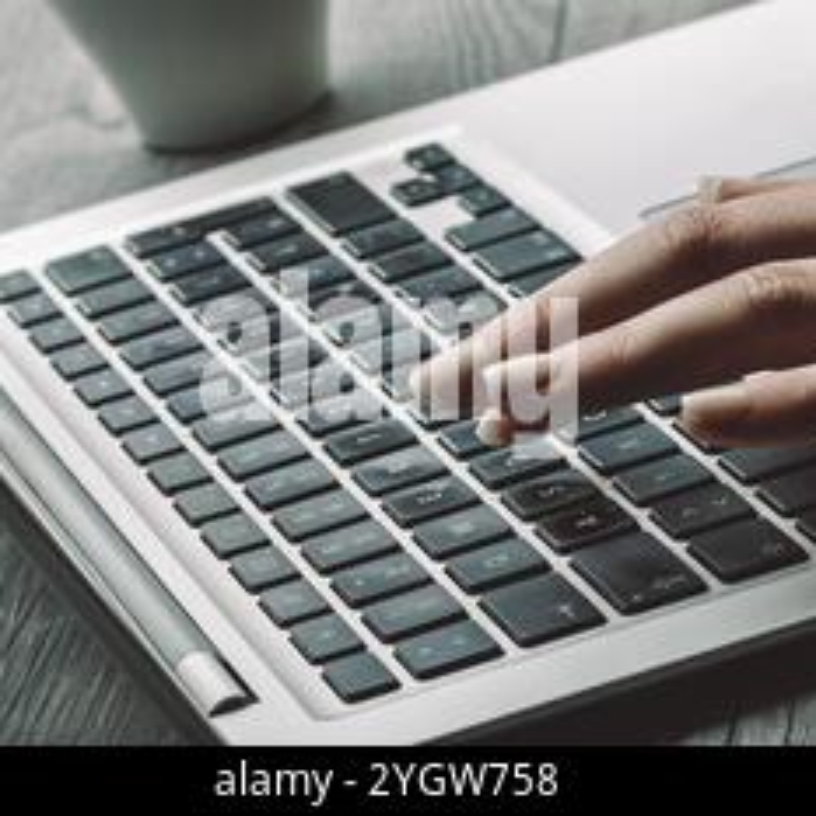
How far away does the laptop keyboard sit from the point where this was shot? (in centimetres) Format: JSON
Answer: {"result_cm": 84.9}
